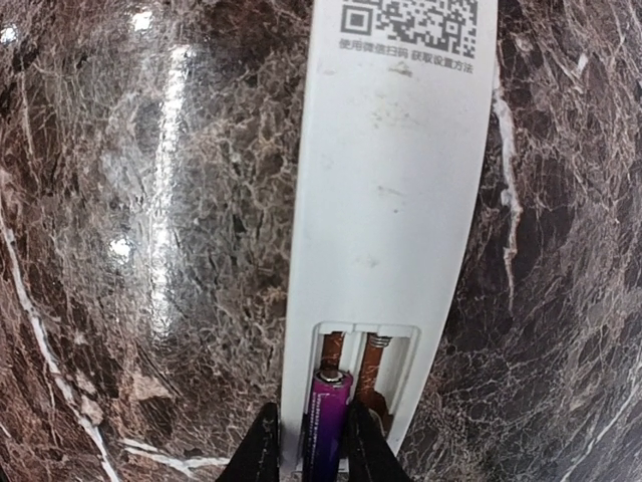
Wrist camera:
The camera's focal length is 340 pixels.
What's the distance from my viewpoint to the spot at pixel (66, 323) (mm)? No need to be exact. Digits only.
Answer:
98
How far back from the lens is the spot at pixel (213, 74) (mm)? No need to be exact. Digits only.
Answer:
82
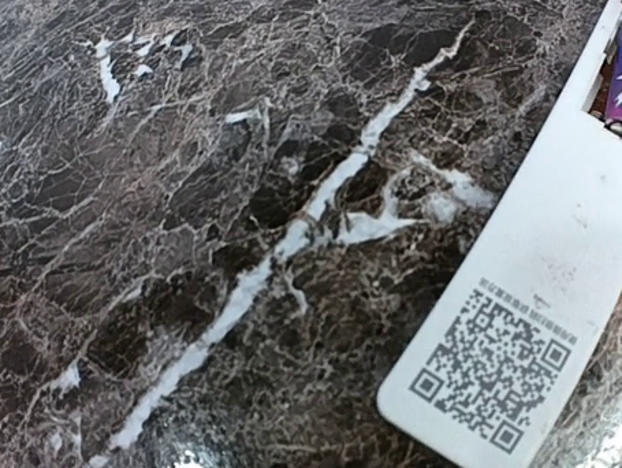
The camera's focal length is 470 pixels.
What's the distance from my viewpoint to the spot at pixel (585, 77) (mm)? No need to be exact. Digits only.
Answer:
109
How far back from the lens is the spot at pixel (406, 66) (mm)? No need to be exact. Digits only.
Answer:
143
